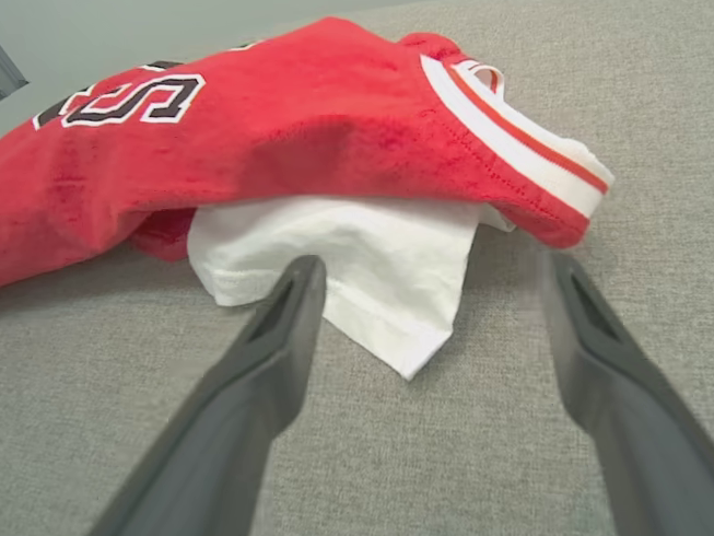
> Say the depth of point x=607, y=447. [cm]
7.5cm
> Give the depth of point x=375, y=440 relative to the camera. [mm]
197mm
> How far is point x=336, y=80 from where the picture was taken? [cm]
19.7cm
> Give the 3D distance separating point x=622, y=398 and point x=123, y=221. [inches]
8.4in
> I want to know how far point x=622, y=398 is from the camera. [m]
0.074m
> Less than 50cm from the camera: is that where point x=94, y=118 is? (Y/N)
Y
